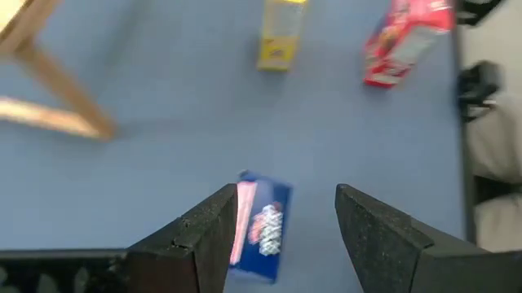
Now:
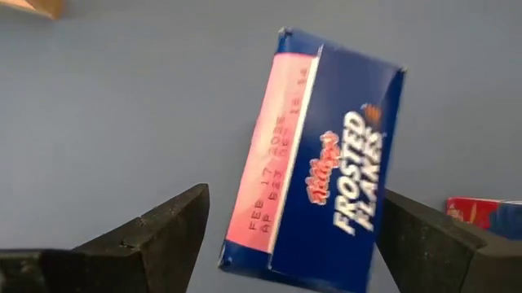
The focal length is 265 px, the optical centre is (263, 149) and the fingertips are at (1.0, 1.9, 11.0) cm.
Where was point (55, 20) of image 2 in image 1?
[107, 141]
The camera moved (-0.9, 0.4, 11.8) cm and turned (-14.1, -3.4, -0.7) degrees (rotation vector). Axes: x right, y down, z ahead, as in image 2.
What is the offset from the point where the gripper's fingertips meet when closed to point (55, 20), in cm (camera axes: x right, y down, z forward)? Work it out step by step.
Same point in image 1: (107, 141)
Lens distortion: small
Corrected for the turn = (107, 141) rotated by (14.1, 3.4, 0.7) degrees = (122, 73)
Shift in x = 122 − 55 = 67 px
Pixels from centre = 122 − 263 = -141 px
Depth = (focal length × move right − pixels from centre × move ahead) / shift = (265 × (-0.9) − (-141) × 11.8) / 67 = (-238.5 − (-1663.8)) / 67 = 1425.3 / 67 = 21.3 cm
Right of the camera ≈ -16.9 cm
Down from the camera ≈ -10.4 cm
From the fingertips = (right, down, depth) − fingertips = (-16.9, -10.4, 21.3) − (1.0, 1.9, 11.0) = (-17.9, -12.3, 10.3) cm
Between the fingers? no
